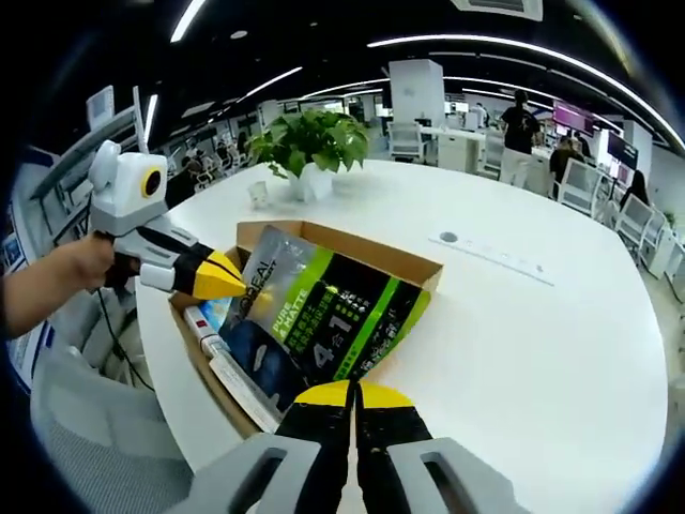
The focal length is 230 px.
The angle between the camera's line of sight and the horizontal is 35°.
